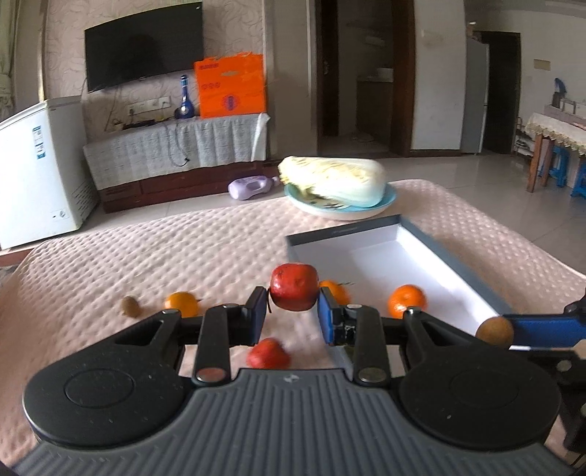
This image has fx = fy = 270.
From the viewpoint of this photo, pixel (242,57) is 1.33 m away.
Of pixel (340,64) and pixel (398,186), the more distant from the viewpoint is pixel (340,64).
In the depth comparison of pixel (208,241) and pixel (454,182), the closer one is pixel (208,241).
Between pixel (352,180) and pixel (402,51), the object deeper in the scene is pixel (402,51).
